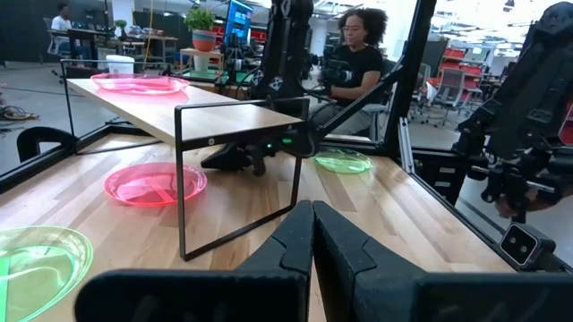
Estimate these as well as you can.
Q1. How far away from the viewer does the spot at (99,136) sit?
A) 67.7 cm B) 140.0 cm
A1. A

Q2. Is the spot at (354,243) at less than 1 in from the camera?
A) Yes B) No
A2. B

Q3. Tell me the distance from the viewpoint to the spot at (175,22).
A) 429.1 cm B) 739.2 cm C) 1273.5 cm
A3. A

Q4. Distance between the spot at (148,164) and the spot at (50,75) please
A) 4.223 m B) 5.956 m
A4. B

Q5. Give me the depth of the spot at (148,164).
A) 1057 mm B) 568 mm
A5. B

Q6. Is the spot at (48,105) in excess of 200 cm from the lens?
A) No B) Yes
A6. B

